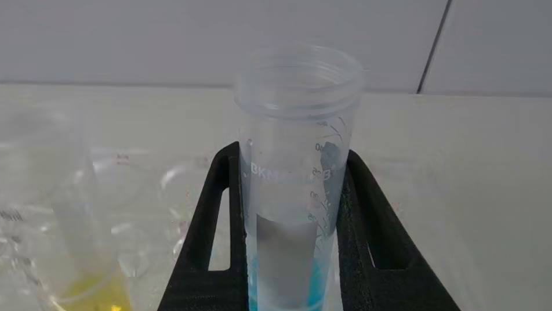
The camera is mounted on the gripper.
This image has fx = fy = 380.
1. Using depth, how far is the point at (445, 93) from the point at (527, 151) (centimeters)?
It's about 8.1 cm.
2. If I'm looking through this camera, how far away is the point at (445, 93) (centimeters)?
34.3 cm.
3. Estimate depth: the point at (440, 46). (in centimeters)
31.3 cm or so.
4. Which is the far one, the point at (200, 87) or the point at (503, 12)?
The point at (200, 87) sits farther back.
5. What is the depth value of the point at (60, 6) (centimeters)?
29.3 cm.
